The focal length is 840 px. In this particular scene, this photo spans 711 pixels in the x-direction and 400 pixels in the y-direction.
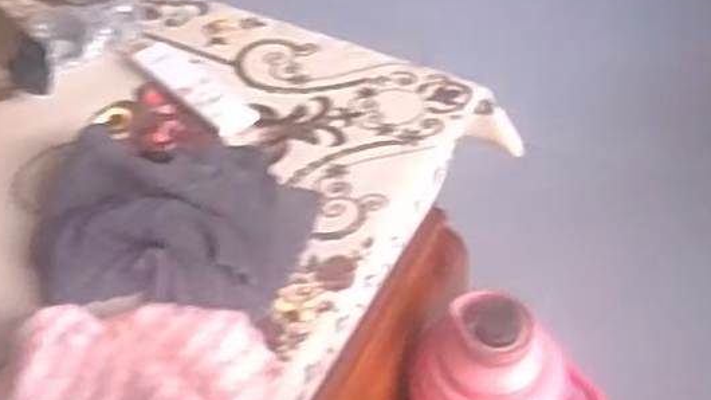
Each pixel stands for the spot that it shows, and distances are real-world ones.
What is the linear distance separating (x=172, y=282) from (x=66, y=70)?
0.272 meters

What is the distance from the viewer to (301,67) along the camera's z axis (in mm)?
789

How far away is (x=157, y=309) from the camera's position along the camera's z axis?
562 millimetres

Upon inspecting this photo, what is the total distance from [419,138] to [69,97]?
305 millimetres

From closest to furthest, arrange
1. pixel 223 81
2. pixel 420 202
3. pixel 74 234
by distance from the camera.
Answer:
pixel 74 234
pixel 420 202
pixel 223 81

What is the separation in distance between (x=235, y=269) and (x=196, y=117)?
0.178m

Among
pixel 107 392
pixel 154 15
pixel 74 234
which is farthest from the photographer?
pixel 154 15

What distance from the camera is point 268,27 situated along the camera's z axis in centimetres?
83.0

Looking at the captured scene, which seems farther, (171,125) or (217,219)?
(171,125)

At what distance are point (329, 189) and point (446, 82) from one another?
0.175m

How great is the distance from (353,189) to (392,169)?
1.56 inches

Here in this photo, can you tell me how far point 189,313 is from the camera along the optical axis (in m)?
0.564

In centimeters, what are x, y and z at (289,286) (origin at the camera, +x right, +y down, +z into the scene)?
(-4.6, 6.0, 61.2)

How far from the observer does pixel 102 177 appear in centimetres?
63.9

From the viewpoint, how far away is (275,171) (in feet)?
2.265

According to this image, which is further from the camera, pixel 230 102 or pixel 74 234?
pixel 230 102

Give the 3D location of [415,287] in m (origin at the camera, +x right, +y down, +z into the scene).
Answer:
(0.061, 0.088, 0.856)

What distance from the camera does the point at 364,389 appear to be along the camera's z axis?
31.38 inches

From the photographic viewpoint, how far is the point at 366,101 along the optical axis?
0.751 meters

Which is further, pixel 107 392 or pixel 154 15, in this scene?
pixel 154 15

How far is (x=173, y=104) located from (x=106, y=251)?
0.612ft

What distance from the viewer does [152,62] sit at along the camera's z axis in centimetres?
76.5

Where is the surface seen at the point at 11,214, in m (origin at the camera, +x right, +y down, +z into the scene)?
(-0.256, 0.008, 0.665)
